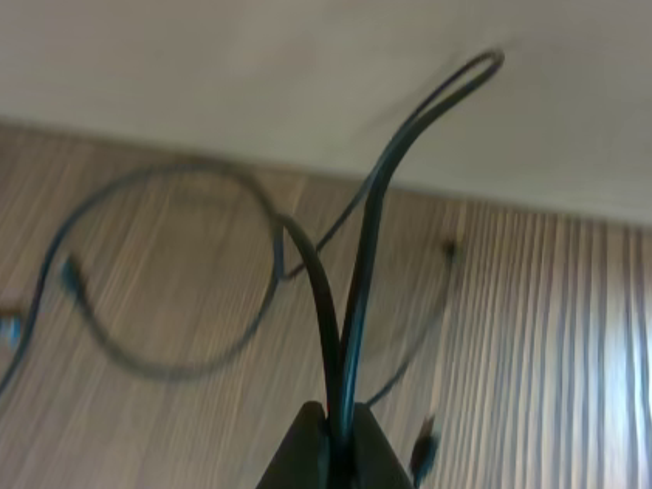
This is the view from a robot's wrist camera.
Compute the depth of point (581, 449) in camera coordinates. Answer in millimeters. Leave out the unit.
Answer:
301
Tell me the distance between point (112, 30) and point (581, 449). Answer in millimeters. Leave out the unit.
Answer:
382
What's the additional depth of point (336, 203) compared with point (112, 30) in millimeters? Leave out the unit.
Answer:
76
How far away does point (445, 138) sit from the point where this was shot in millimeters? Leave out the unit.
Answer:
314
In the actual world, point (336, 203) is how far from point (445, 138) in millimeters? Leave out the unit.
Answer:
100
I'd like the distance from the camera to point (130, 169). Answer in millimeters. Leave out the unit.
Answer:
412
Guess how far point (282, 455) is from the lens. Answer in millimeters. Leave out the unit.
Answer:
70
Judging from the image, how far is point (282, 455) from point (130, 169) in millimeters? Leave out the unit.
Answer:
385
